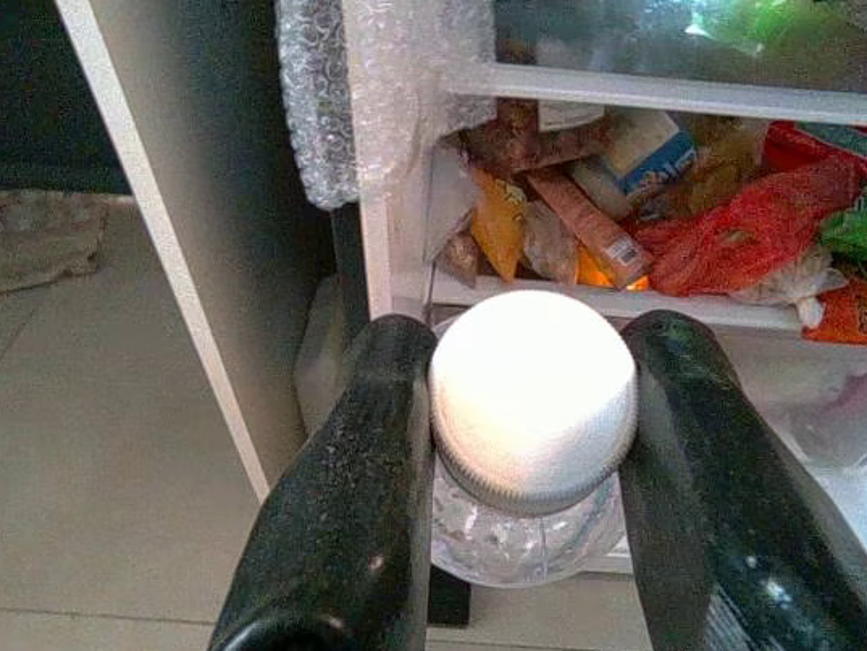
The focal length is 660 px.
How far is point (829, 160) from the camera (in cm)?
58.3
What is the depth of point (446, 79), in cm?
45.8
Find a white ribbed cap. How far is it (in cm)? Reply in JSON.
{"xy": [530, 375], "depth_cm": 8.5}
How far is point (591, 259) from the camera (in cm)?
64.7
